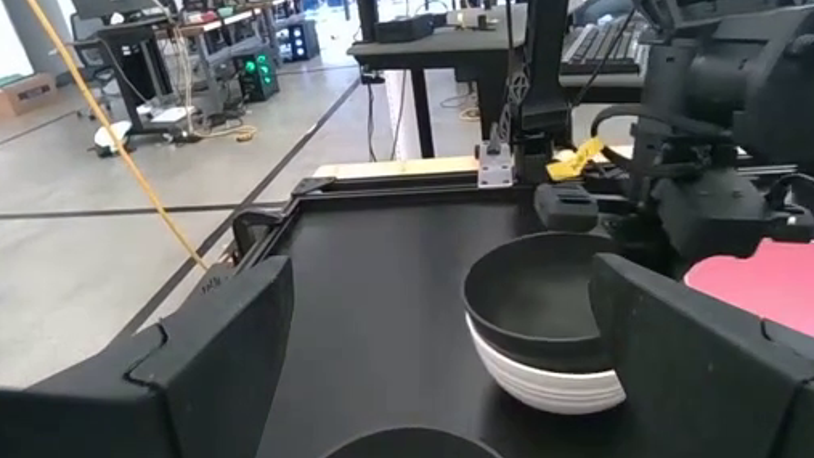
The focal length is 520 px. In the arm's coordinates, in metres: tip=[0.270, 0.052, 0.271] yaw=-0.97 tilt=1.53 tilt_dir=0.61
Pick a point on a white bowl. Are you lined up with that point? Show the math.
White bowl: at (554, 376)
Spot straight below the gripper: below the picture
Error right in the picture ≈ 0.067 m
Error up in the picture ≈ 0.182 m
Picture right, in the arm's axes = (cos(yaw), sin(yaw)) = (cos(-0.97), sin(-0.97)) = (0.565, -0.825)
Picture up, in the arm's axes = (-sin(yaw), cos(yaw)) = (0.825, 0.565)
Move = error right × picture right + error up × picture up = 0.067 × (0.565, -0.825) + 0.182 × (0.825, 0.565) = (0.188, 0.048) m
Goal = tip + move = (0.270, 0.052) + (0.188, 0.048) = (0.458, 0.100) m
Distance to move = √(0.188² + 0.048²) = 0.194 m
Lined up (within 0.02 m)? 0.194 ≥ 0.02, so no
